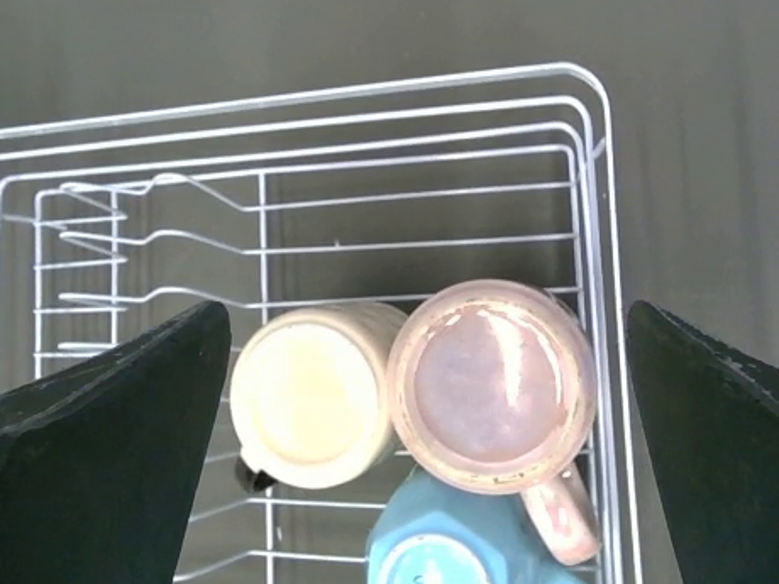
Q: Please report the distance between the fingertips and the light blue cup. [mm]
A: 155 mm
